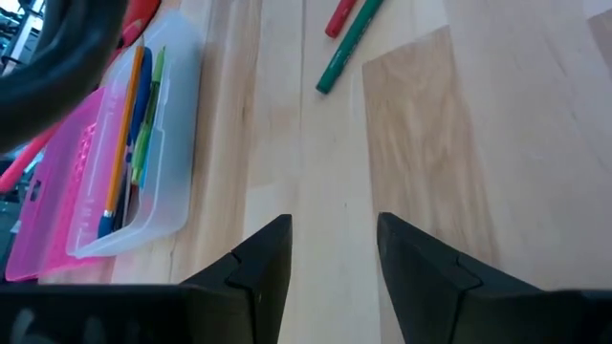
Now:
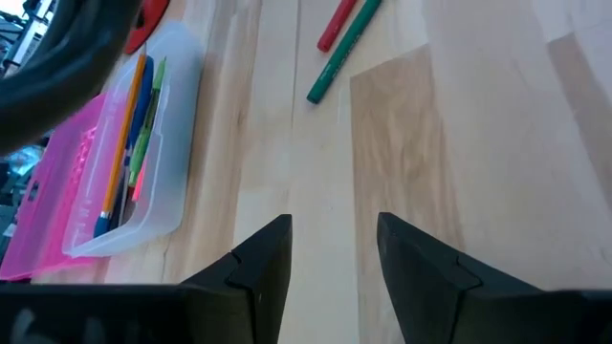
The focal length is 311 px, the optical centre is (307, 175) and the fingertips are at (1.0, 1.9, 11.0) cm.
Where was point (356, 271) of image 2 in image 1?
[375, 272]
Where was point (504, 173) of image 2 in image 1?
[540, 167]
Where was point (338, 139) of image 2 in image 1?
[351, 131]
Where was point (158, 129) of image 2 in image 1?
[159, 124]
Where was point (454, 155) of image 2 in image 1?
[482, 147]
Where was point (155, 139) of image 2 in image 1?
[156, 134]
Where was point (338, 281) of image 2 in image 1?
[355, 283]
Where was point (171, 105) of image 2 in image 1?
[172, 99]
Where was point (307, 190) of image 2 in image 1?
[319, 186]
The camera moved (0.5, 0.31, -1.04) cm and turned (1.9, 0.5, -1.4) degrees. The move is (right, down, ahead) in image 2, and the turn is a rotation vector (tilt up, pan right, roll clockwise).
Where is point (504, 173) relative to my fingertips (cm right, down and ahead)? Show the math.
Same point in image 1: (540, 167)
Lens distortion: small
With the camera's turn undone = (540, 167) rotated by (-1.9, -0.5, 1.4) degrees = (536, 183)
Disparity in x = 536 - 504 = 32 px
Pixels from centre = 536 - 307 = 229 px
Depth = (focal length * move right - pixels from centre * move ahead) / disparity = (311 * 0.5 - 229 * (-1.04)) / 32 = (155.5 - (-238.16)) / 32 = 393.66 / 32 = 12.3 cm
Right of the camera = (x - centre x) * depth / focal length = (504 - 307) * 12.3 / 311 = 7.8 cm
Down from the camera = (y - centre y) * depth / focal length = (173 - 175) * 12.3 / 311 = -0.1 cm
Offset = (right, down, depth) - fingertips = (7.8, -0.1, 12.3) - (1.0, 1.9, 11.0) = (6.8, -2.0, 1.3) cm
Between the fingers? no
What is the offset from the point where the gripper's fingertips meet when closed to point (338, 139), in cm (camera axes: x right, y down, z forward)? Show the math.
Same point in image 1: (351, 131)
Lens distortion: small
With the camera's turn undone = (351, 131) rotated by (-1.9, -0.5, 1.4) degrees = (349, 143)
Disparity in x = 349 - 338 = 11 px
Pixels from centre = 349 - 307 = 42 px
Depth = (focal length * move right - pixels from centre * move ahead) / disparity = (311 * 0.5 - 42 * (-1.04)) / 11 = (155.5 - (-43.68)) / 11 = 199.18 / 11 = 18.1 cm
Right of the camera = (x - centre x) * depth / focal length = (338 - 307) * 18.1 / 311 = 1.8 cm
Down from the camera = (y - centre y) * depth / focal length = (139 - 175) * 18.1 / 311 = -2.1 cm
Offset = (right, down, depth) - fingertips = (1.8, -2.1, 18.1) - (1.0, 1.9, 11.0) = (0.8, -4.0, 7.1) cm
Between the fingers? no
